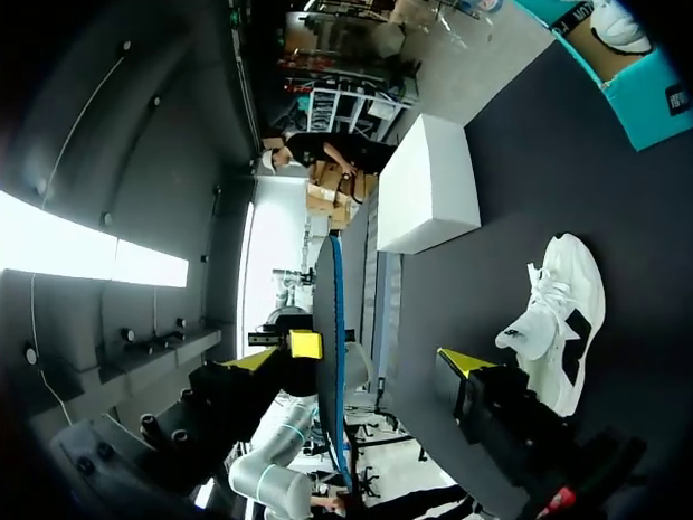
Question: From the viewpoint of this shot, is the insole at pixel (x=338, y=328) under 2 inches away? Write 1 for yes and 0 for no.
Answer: 0

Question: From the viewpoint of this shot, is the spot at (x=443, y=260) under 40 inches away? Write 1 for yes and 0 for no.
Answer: 1

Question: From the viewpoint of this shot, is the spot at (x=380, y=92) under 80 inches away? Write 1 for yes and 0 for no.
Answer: 0

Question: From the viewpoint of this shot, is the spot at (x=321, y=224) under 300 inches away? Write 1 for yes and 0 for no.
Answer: 1

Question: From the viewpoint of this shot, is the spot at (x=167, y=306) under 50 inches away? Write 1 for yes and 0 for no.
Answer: 0

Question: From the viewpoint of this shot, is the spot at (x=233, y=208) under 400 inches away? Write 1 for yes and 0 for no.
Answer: 1

